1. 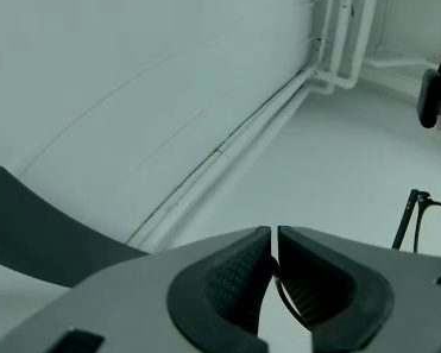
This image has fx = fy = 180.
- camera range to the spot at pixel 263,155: 1.23m
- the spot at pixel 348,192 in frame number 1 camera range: 0.94m
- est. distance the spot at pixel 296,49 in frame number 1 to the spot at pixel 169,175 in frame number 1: 1.24m
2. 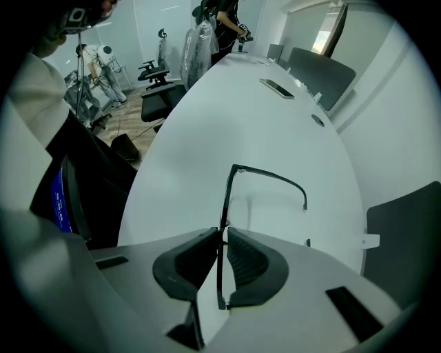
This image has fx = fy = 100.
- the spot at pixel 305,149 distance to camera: 0.21m
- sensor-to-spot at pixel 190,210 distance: 0.14m
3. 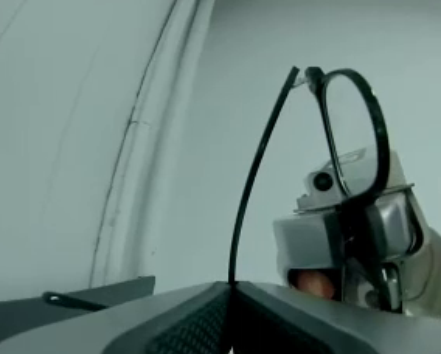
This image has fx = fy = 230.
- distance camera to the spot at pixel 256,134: 1.04m
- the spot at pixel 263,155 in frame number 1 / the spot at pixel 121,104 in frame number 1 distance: 0.94m
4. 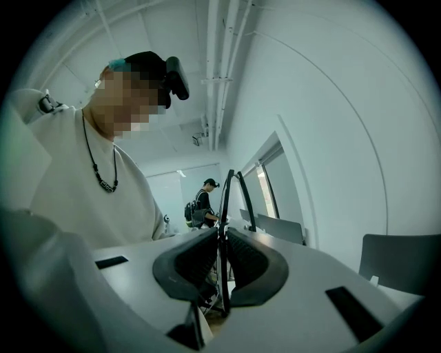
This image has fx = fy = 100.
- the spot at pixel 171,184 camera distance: 2.49m
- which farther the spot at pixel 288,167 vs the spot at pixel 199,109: the spot at pixel 199,109
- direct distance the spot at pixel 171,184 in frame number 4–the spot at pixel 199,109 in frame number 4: 2.03m
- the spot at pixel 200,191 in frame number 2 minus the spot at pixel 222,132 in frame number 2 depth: -0.05m
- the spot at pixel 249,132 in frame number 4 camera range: 1.33m
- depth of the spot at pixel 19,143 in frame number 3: 0.47m
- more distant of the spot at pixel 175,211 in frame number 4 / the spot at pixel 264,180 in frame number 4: the spot at pixel 175,211 in frame number 4
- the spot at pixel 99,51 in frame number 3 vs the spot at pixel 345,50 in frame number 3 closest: the spot at pixel 99,51 in frame number 3
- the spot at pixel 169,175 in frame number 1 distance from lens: 0.81m
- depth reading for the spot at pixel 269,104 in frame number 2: 0.27m
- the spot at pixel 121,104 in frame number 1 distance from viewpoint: 0.51m
